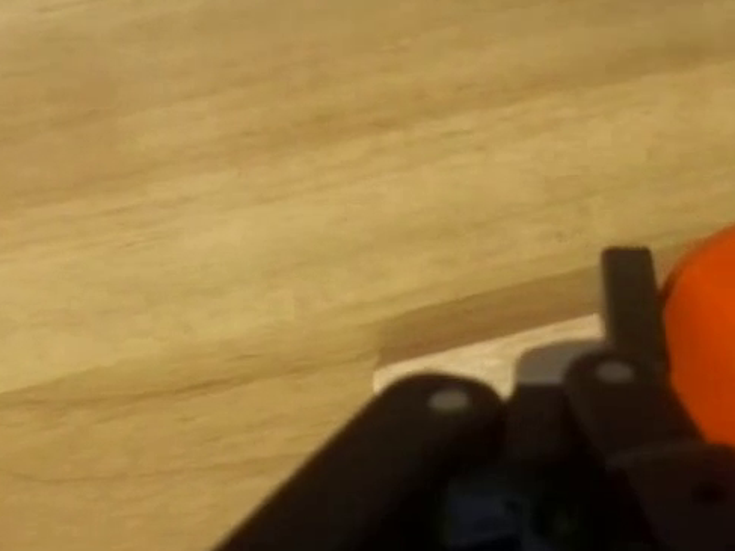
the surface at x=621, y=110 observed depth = 24cm
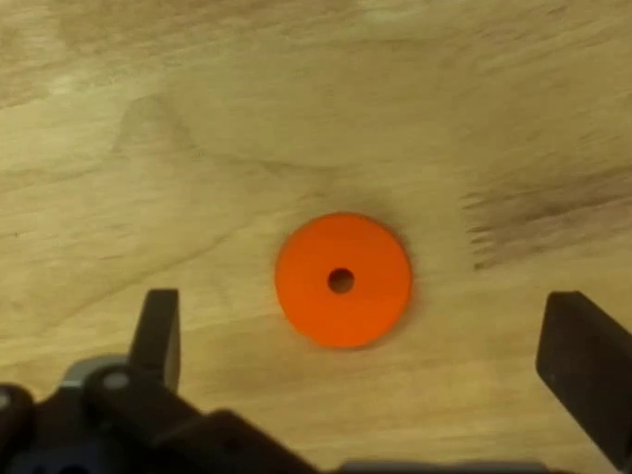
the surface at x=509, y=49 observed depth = 20cm
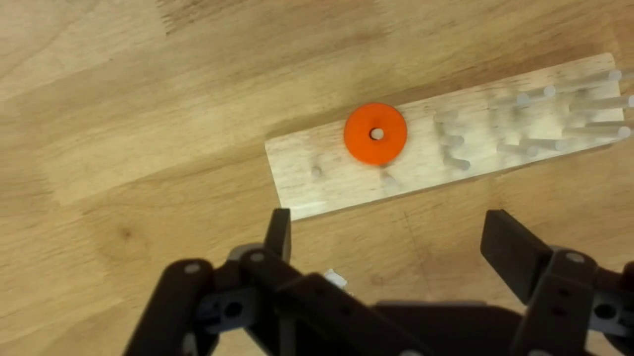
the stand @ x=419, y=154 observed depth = 23cm
